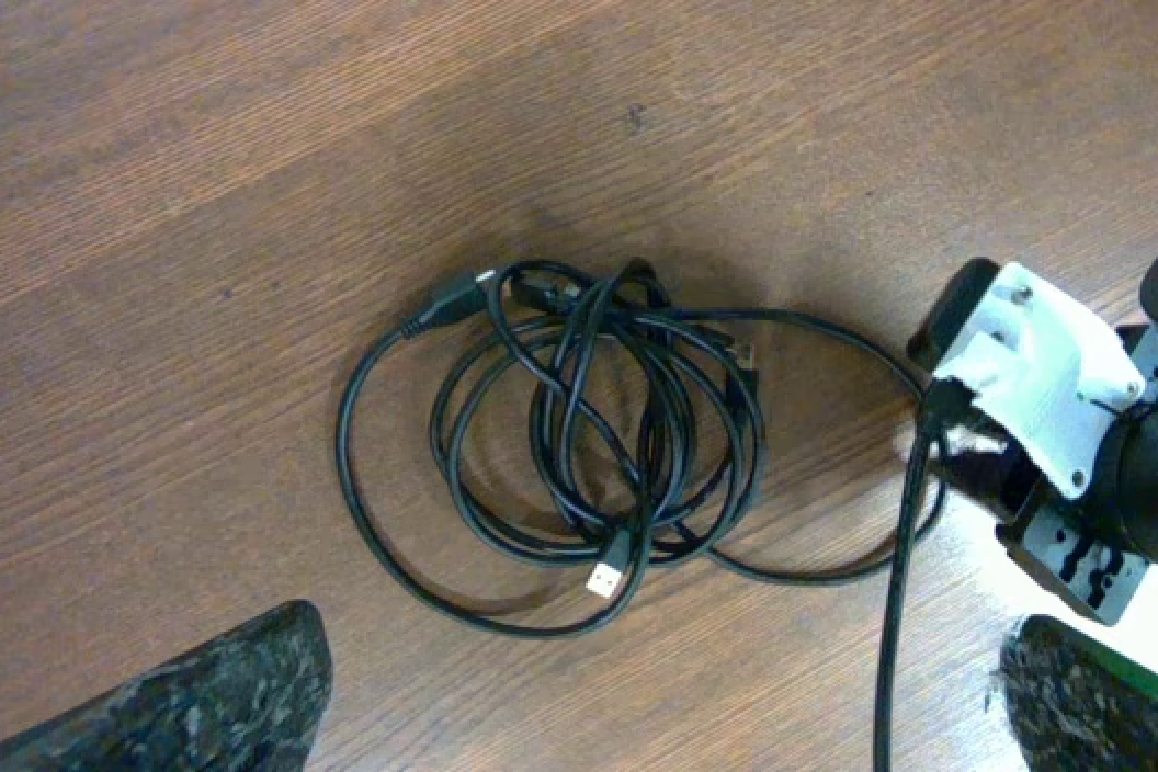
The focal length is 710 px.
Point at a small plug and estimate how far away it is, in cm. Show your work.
Position in the image: (606, 573)
Edge pixels: (597, 594), (628, 531)
Span in the image = √((628 - 597)² + (594 - 531)²) = 70 px
Real span ≈ 3.3 cm
Distance from the camera = focal length × real span / span in the image = 710 × 3.3 / 70 = 33.5 cm
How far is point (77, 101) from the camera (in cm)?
31.4
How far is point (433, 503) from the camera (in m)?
0.340
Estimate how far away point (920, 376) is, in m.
0.370
